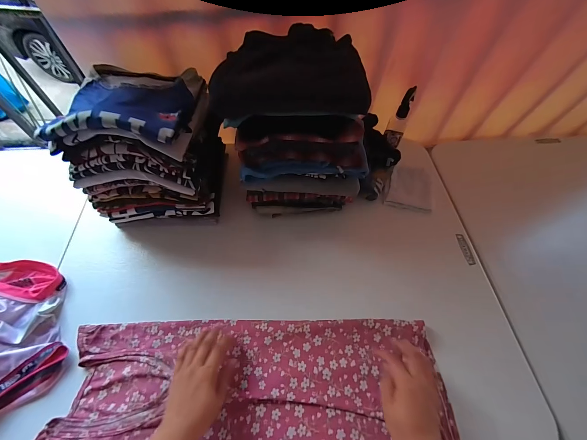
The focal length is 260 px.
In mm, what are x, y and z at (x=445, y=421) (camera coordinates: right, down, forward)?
(246, 326, 429)

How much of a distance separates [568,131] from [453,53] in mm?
557

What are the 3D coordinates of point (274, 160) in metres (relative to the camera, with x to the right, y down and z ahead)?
(-0.038, -0.118, 0.523)

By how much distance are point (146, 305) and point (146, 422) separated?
0.212 metres

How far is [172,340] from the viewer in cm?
49.1

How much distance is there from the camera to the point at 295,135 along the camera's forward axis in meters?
0.485

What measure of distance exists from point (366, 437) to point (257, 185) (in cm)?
47.8

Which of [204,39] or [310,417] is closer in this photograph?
[310,417]

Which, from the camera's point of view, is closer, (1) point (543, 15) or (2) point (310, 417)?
(2) point (310, 417)

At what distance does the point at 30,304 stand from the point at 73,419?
239 mm

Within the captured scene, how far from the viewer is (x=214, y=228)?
62.2 cm

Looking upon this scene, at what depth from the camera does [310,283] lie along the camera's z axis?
668 mm

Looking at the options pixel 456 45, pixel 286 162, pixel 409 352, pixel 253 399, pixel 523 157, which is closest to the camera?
pixel 409 352

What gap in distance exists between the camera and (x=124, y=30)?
0.531m

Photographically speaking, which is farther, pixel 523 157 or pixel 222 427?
pixel 523 157

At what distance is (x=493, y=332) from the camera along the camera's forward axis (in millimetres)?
533

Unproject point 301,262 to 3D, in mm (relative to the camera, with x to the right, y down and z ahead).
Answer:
(20, 106, 665)

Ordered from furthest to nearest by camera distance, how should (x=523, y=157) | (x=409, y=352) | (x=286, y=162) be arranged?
1. (x=523, y=157)
2. (x=286, y=162)
3. (x=409, y=352)

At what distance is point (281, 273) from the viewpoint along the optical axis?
662mm

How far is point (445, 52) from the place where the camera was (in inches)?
23.40

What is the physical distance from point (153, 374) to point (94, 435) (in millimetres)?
106

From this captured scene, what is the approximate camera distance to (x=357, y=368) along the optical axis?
1.532 ft

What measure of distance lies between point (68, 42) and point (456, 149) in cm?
109.9
